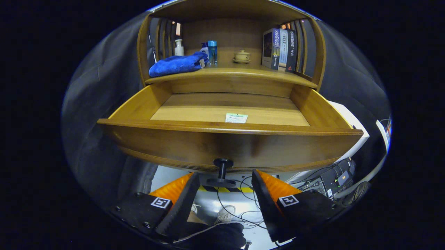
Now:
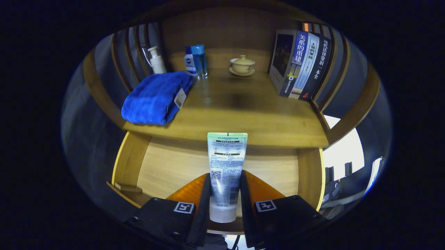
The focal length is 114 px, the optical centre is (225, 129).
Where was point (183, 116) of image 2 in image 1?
[205, 70]
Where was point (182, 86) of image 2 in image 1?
[203, 58]
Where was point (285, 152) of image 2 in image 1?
[288, 107]
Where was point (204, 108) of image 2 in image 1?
[220, 68]
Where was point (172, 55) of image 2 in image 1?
[189, 51]
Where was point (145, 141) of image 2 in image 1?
[158, 102]
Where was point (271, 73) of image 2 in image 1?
[263, 62]
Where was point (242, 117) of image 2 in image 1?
[248, 70]
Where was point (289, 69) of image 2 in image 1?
[273, 51]
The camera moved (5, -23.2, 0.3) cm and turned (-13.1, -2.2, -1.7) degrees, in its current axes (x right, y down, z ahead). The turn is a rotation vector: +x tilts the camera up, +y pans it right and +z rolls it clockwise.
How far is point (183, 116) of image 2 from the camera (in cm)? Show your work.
Same point in image 1: (205, 70)
Lens distortion: too large to triangulate
Depth ≈ 24.0 cm
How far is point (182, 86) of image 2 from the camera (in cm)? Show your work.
Same point in image 1: (203, 58)
Lens distortion: too large to triangulate
Depth ≈ 24.9 cm
